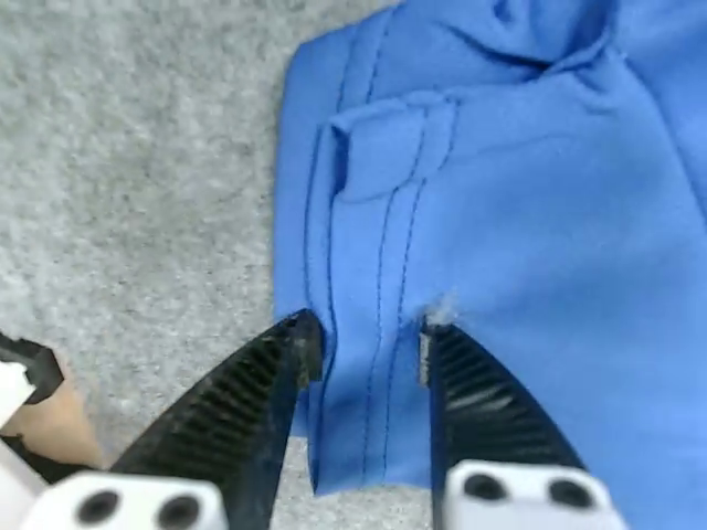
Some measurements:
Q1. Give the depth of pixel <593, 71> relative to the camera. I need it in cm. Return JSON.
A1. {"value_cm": 8.8}

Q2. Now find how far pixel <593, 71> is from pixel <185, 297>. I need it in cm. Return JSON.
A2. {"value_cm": 10.0}

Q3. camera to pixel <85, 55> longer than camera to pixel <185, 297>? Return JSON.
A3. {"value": false}

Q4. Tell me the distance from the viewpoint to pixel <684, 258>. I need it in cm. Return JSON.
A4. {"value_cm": 9.9}

